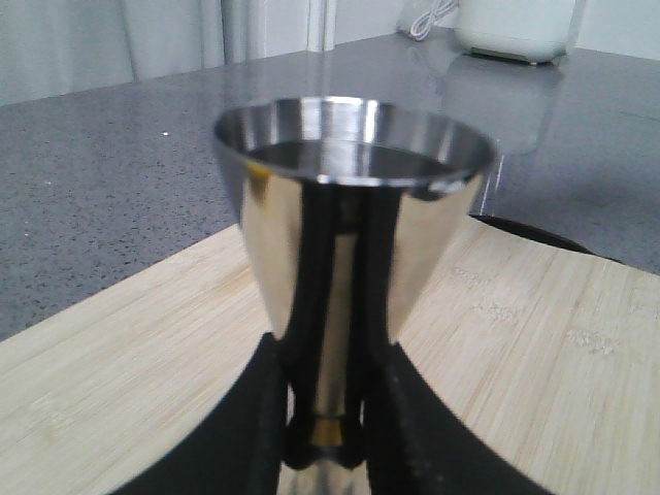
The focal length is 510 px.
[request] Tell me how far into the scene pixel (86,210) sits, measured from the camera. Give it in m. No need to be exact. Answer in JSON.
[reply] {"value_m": 0.33}
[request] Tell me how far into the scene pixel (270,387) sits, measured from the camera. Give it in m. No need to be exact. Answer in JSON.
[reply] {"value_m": 0.09}
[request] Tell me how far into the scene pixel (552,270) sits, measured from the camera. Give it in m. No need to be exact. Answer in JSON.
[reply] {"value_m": 0.27}
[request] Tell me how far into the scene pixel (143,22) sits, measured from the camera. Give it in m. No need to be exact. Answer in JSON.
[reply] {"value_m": 0.61}
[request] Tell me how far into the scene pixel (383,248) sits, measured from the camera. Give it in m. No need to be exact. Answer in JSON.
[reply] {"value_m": 0.07}
